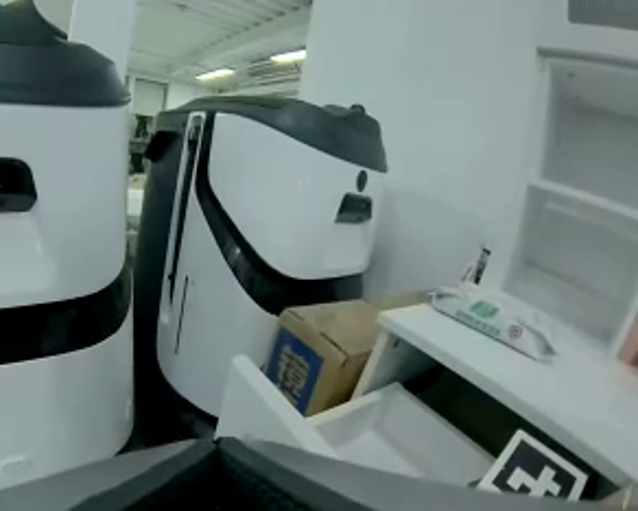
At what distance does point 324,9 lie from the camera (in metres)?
1.29

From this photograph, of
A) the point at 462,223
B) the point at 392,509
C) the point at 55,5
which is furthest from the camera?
the point at 55,5

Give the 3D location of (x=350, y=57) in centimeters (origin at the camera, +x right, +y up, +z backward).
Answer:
(15.1, 75.1, -121.3)

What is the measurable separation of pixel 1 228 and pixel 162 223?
545 mm

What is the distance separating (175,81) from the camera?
441.3 cm

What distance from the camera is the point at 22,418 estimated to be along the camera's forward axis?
1.157 ft

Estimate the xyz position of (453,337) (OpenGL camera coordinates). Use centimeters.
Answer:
(18.0, -10.4, -43.6)

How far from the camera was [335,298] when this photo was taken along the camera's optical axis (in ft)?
2.97

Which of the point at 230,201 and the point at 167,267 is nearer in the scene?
the point at 230,201

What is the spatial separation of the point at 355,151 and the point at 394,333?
492 millimetres

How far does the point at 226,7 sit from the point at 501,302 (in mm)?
3755

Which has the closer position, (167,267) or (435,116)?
(167,267)

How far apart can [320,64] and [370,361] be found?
1.27m

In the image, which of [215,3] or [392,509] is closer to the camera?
[392,509]

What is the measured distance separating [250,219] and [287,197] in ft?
0.31

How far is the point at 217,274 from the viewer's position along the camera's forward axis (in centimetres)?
73.6

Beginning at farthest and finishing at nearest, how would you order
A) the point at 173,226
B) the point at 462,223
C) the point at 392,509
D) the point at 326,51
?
the point at 326,51 > the point at 462,223 > the point at 173,226 > the point at 392,509

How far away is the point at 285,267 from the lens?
73.4 cm

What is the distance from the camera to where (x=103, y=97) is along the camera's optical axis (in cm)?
38.7

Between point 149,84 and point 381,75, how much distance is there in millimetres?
4496

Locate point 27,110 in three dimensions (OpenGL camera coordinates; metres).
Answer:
(-0.347, 0.199, -0.293)

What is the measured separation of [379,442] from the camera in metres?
0.47

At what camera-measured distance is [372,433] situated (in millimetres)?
485
